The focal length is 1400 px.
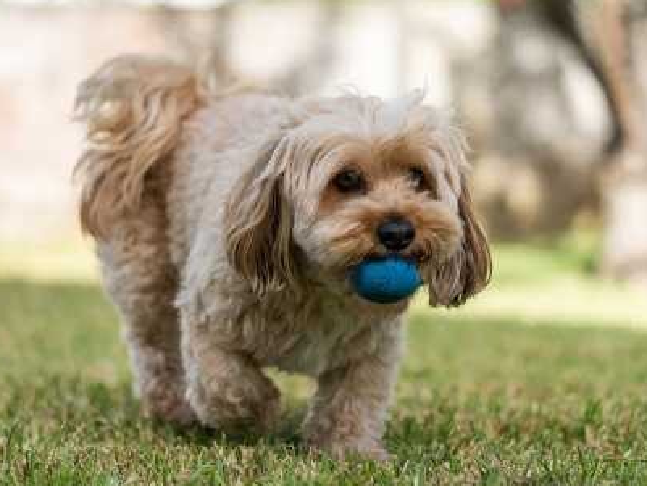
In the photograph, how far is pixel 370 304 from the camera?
12.1 ft

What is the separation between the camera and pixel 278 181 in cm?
365

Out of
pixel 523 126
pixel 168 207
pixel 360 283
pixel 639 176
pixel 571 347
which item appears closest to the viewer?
pixel 360 283

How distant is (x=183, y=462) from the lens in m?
3.51

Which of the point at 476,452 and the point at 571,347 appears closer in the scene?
the point at 476,452

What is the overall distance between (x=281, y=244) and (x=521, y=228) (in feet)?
35.9

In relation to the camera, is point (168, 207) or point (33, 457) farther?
point (168, 207)

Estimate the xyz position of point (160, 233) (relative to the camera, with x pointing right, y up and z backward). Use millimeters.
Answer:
(-541, 32, -4667)

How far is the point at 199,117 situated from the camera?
471 centimetres

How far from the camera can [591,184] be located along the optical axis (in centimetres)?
1416

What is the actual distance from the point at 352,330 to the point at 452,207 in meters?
0.48

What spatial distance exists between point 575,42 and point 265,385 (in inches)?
288

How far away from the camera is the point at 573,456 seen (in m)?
3.62

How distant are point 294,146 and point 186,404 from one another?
1345mm

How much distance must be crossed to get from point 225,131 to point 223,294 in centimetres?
75

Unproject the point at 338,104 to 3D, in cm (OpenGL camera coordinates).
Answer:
(4, 37, -371)

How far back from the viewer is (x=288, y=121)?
148 inches

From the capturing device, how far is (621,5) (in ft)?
34.7

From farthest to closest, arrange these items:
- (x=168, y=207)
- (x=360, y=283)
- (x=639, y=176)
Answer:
(x=639, y=176)
(x=168, y=207)
(x=360, y=283)

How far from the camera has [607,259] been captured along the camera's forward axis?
36.6 feet

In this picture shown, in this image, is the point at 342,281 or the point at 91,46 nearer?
the point at 342,281

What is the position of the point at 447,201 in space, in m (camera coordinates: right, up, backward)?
(0.32, 0.11, -3.63)

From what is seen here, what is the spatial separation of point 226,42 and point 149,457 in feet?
37.3
